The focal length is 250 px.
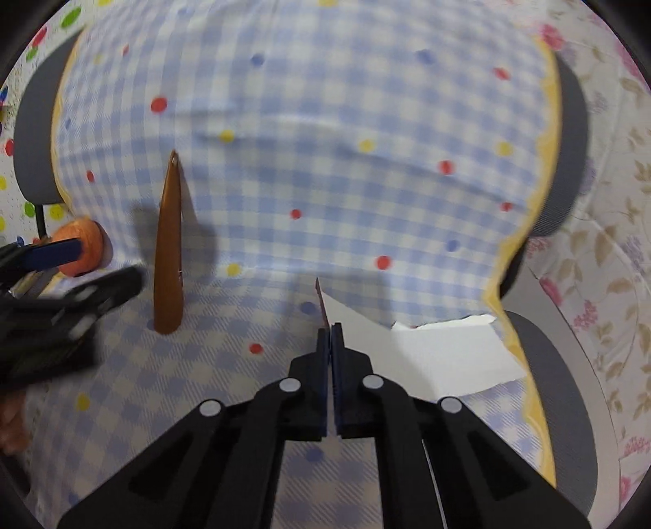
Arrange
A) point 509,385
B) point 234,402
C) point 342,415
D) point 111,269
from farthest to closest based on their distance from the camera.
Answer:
point 111,269 → point 509,385 → point 234,402 → point 342,415

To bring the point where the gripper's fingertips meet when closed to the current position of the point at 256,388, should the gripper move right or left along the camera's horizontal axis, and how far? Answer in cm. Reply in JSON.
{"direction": "left", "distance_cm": 4.6}

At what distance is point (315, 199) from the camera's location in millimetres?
211

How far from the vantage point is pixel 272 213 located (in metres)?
0.22

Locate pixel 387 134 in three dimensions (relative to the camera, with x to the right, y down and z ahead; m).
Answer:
(0.049, -0.110, 0.171)

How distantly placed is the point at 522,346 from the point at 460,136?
0.22 meters

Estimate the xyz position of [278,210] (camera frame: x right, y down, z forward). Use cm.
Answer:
(-4.1, -5.8, 21.9)

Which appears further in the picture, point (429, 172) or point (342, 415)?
point (429, 172)

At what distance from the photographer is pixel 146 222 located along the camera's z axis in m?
0.21

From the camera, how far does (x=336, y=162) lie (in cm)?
18.7

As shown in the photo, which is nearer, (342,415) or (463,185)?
(342,415)

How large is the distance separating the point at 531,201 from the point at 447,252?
0.11 meters

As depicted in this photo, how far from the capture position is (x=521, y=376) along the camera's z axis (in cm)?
17.1

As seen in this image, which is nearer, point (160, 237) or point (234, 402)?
point (234, 402)

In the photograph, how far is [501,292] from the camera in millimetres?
268

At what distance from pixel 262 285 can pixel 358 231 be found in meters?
0.10

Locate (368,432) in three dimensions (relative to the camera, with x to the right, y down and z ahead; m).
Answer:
(0.013, 0.049, 0.066)

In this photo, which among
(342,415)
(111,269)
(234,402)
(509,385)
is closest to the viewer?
(342,415)

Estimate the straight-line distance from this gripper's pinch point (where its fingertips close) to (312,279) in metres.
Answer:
0.12

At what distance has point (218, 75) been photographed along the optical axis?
5.35 inches

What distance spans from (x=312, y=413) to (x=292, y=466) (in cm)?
8.5

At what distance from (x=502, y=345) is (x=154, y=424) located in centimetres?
30.0

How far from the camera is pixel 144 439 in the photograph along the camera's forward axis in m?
0.10

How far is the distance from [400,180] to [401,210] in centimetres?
3.0

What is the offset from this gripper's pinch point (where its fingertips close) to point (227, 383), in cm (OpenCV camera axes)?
(-6.5, 3.5, 1.6)

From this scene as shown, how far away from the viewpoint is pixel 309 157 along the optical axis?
0.18 metres

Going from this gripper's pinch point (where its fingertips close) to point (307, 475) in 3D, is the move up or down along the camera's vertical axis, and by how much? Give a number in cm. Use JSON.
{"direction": "down", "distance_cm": 8.0}
